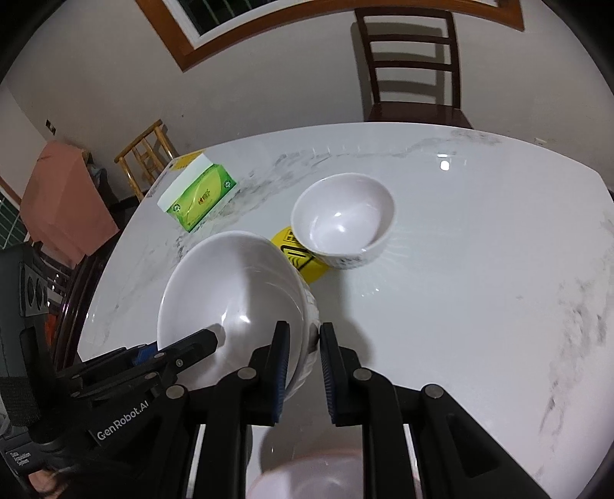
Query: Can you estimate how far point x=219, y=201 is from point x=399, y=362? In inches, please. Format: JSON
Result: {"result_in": 16.0}
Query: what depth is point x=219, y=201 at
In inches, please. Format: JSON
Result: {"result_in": 16.9}
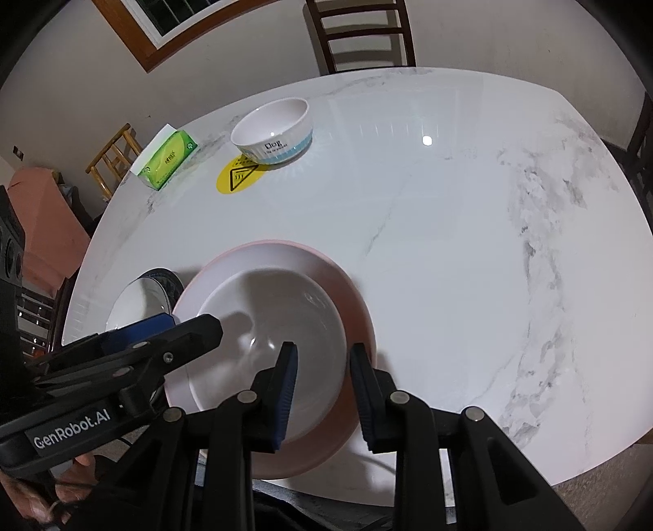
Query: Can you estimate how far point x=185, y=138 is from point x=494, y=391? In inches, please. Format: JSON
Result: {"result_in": 25.2}
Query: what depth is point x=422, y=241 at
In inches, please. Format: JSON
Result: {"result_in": 8.6}
